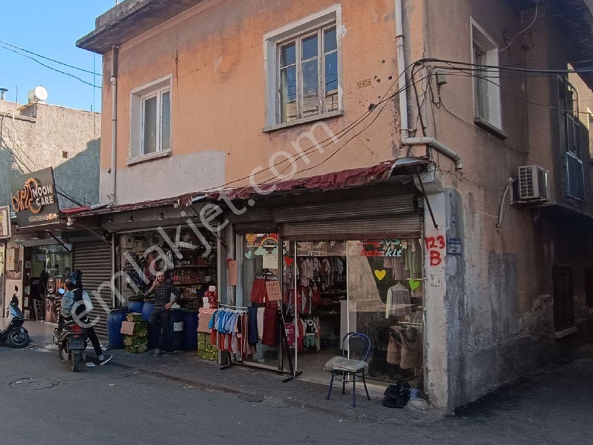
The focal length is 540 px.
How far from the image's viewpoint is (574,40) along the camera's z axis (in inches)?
527

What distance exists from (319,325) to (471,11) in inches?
248

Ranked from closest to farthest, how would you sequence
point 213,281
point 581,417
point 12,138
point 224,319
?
point 581,417 < point 224,319 < point 213,281 < point 12,138

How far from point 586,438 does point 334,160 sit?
15.8 feet

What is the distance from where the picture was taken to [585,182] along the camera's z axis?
14.6 m

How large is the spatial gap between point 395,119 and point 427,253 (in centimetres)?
193

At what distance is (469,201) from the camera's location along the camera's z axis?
866cm

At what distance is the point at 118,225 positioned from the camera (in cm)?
1183

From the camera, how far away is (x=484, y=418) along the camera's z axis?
24.7ft

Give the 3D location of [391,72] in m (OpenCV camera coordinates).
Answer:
(1.31, -2.14, 8.07)

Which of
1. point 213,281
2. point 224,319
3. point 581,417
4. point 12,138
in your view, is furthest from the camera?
point 12,138

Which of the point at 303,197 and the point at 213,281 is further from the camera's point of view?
the point at 213,281

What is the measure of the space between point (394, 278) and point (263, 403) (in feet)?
9.06

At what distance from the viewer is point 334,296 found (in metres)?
11.3

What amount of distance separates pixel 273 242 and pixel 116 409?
4070 millimetres

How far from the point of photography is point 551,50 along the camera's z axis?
12339 millimetres

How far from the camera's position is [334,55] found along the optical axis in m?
9.05

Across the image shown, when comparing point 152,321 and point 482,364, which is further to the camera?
point 152,321

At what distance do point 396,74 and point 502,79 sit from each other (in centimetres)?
366

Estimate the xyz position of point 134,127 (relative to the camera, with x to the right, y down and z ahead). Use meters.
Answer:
(-3.80, -2.21, 12.10)

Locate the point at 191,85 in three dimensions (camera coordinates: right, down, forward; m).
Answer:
(-2.19, -2.81, 10.85)

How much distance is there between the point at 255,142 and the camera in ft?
31.4

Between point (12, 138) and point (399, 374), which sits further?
point (12, 138)
